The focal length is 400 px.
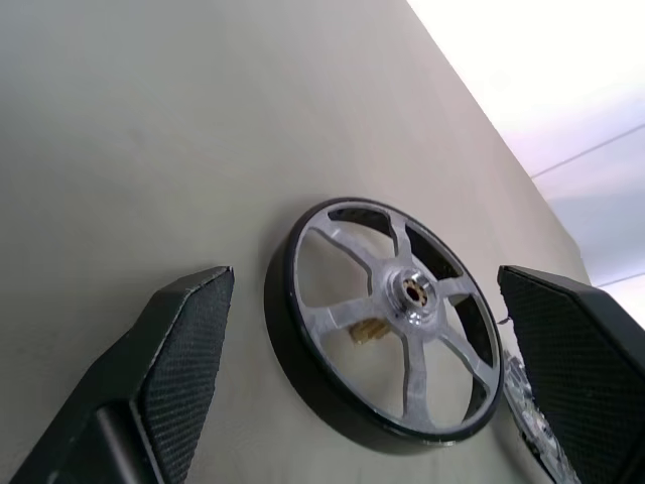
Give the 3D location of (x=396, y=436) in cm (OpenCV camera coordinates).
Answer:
(1.9, 4.9, 10.1)

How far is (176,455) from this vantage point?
0.065 meters

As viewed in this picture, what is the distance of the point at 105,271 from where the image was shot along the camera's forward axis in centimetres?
8.5

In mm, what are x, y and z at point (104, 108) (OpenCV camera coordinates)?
(-56, -35, 102)

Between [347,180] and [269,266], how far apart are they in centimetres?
6.9

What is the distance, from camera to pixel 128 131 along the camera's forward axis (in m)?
0.104

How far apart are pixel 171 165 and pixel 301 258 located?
0.046 m

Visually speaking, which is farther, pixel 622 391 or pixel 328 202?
pixel 328 202

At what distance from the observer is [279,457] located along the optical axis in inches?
3.65

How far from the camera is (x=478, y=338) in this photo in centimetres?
14.4

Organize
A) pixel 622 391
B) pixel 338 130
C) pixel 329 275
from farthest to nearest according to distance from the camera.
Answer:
pixel 338 130 > pixel 329 275 > pixel 622 391

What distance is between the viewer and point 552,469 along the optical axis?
17.1cm

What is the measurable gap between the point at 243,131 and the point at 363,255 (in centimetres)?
5.8

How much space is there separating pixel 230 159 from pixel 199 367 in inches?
2.76

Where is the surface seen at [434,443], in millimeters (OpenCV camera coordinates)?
(30, 52, 103)

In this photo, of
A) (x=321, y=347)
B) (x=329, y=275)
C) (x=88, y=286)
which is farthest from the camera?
(x=329, y=275)

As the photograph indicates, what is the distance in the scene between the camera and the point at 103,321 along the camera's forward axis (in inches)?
3.19

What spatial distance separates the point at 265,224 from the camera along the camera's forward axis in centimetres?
12.3

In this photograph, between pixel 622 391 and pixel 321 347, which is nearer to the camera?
pixel 622 391

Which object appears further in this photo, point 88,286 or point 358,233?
point 358,233

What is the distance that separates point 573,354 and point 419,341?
0.050 meters

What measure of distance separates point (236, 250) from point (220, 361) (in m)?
0.032

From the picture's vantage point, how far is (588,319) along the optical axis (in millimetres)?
67
